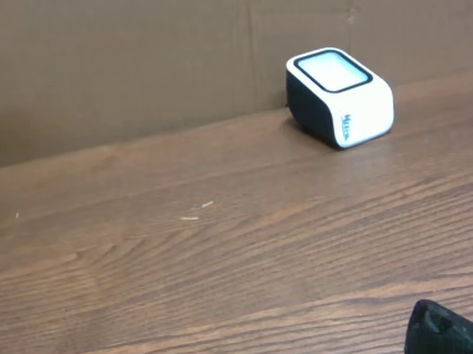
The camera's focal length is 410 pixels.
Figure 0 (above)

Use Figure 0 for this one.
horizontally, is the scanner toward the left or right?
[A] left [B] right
[B] right

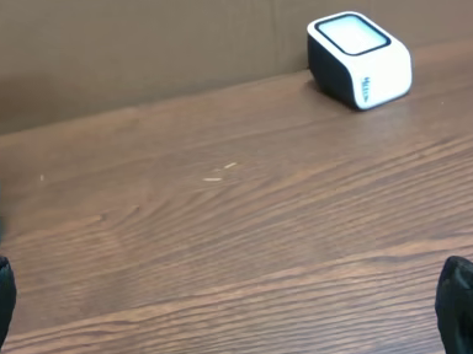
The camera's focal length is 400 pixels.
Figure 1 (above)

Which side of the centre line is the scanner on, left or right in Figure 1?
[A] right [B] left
[A] right

